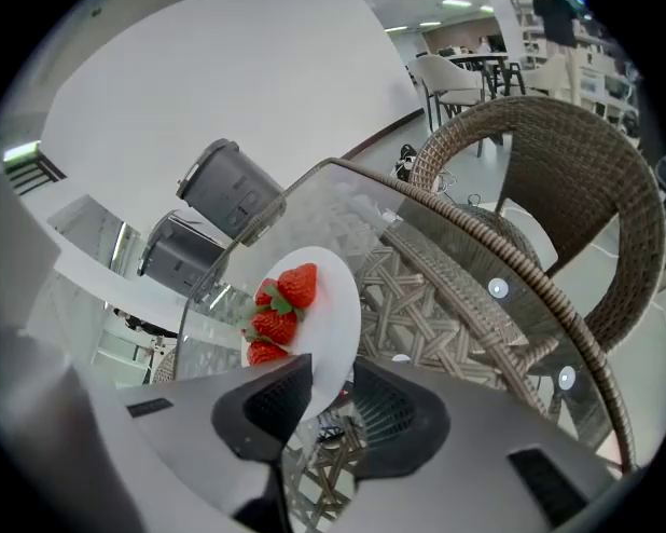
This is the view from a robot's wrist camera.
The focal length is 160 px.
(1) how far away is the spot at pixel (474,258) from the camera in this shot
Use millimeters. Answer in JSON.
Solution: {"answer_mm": 100}
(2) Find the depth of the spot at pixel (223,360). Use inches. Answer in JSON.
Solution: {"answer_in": 7.8}
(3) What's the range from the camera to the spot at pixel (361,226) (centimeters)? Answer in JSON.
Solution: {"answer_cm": 18.9}
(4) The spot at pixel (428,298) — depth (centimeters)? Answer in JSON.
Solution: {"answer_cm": 11.1}
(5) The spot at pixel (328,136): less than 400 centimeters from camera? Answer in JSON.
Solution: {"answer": true}
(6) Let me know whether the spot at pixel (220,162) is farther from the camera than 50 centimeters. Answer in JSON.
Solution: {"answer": true}
